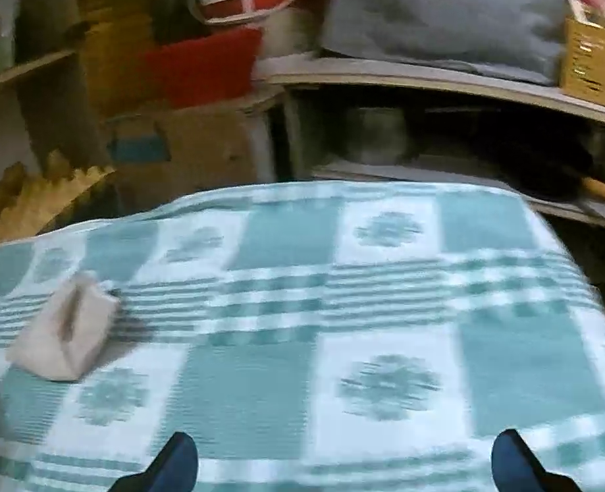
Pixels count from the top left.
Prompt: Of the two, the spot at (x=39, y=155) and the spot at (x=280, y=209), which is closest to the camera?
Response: The spot at (x=280, y=209).

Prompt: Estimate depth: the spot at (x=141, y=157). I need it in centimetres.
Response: Around 71.4cm.

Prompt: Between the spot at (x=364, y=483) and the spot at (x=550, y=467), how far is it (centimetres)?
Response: Around 8.7cm.

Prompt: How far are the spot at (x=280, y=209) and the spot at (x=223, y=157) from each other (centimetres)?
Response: Around 32.8cm.

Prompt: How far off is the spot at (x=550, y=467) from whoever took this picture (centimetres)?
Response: Around 13.6cm.

